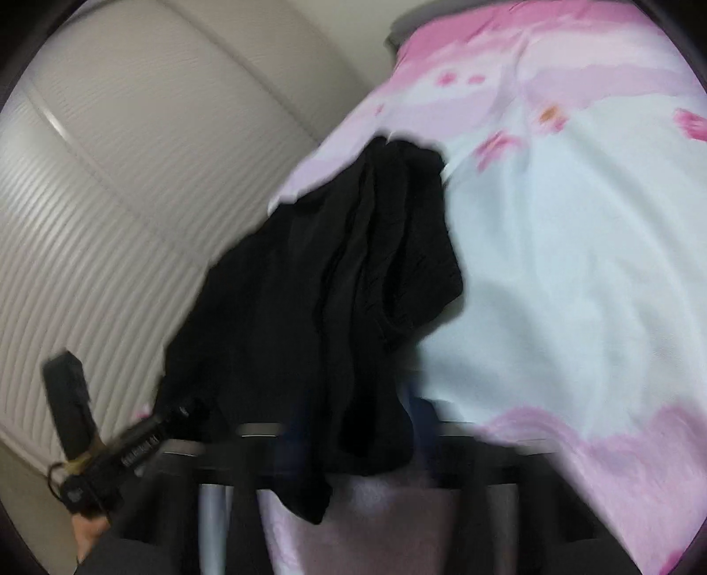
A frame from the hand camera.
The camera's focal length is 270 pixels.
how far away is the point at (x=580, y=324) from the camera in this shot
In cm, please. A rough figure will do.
8

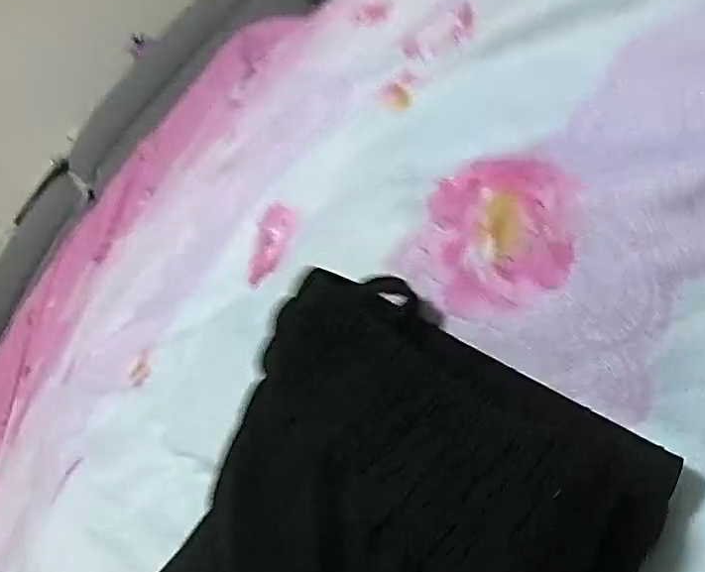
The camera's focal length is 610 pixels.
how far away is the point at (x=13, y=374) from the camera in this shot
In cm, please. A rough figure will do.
148

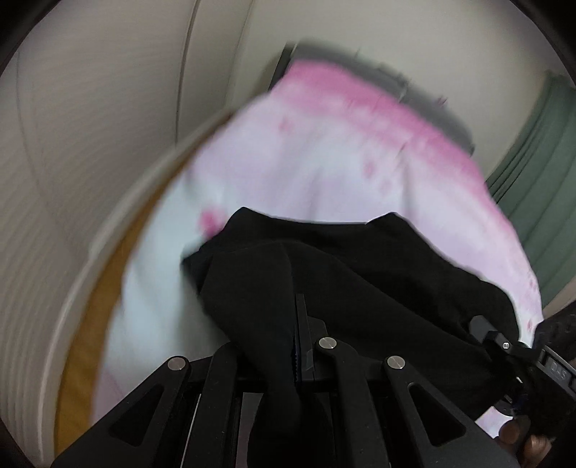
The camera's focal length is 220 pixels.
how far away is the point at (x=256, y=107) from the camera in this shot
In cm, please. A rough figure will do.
48

